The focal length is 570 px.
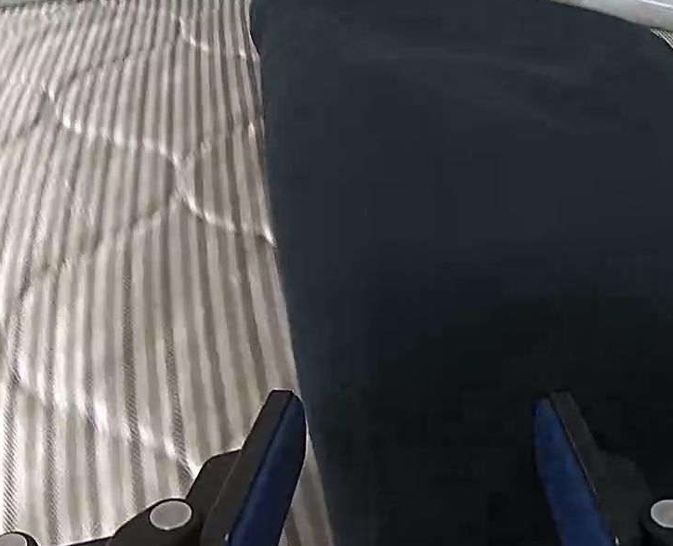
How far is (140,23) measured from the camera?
353 millimetres

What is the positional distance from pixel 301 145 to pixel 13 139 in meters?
0.165

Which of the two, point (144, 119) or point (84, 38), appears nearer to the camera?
point (144, 119)

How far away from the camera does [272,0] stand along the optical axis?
1.059 feet

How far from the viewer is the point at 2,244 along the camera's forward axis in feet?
0.738

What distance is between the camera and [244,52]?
13.39 inches

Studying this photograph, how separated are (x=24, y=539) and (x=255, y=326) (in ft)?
0.479

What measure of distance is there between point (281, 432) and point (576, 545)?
60 mm

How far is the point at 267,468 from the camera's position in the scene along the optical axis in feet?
0.326

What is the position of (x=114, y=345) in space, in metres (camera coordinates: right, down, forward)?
(-0.083, 0.027, 0.202)

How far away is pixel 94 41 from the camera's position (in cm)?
33.3

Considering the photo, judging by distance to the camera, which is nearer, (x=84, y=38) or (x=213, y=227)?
(x=213, y=227)

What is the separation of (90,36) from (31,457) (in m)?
0.281

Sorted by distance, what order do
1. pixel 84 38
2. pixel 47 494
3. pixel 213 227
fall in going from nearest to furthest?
1. pixel 47 494
2. pixel 213 227
3. pixel 84 38

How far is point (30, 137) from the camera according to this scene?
27.0 centimetres

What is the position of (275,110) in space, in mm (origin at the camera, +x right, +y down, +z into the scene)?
(-29, -74, 254)

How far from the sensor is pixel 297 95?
25.7 cm

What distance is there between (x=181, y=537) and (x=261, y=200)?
19.7 cm

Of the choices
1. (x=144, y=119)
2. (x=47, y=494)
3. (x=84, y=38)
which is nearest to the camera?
(x=47, y=494)

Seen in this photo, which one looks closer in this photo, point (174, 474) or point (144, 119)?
point (174, 474)

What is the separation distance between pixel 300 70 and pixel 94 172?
0.113 meters

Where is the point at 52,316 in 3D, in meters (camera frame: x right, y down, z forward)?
(-0.113, 0.017, 0.207)

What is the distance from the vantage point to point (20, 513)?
0.514ft
